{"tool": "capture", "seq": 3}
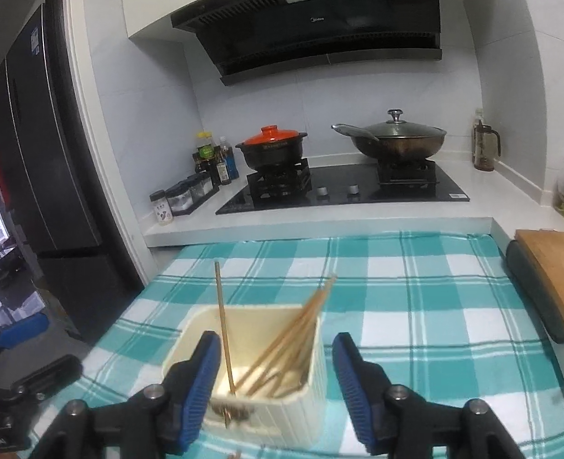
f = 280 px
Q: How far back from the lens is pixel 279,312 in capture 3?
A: 0.315 m.
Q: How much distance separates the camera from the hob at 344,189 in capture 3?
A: 0.836 m.
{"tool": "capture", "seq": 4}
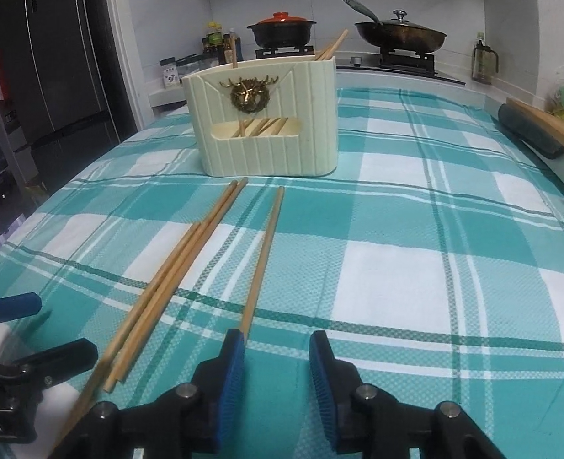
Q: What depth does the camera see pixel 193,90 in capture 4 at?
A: 0.256 m.
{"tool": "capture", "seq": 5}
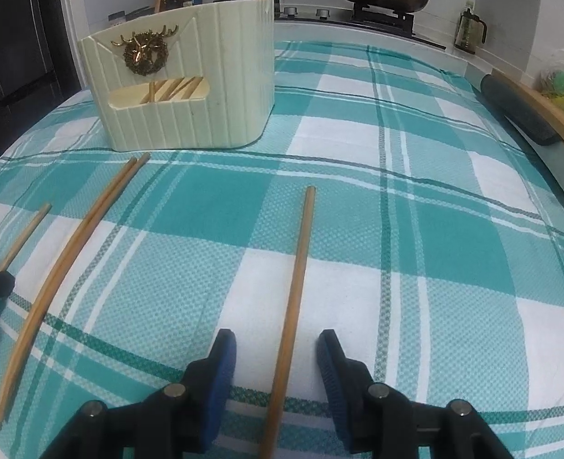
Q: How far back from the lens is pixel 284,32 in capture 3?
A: 0.825 m.
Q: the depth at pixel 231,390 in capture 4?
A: 0.080 m.
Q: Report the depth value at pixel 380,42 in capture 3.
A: 0.815 m.
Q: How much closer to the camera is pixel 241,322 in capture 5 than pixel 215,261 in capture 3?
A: 0.574 m.
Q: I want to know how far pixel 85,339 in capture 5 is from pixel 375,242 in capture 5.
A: 0.172 m.
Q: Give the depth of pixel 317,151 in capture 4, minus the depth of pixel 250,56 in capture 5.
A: 0.102 m.
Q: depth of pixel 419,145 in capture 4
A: 0.356 m.
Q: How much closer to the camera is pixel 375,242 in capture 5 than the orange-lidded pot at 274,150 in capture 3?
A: 0.710 m.
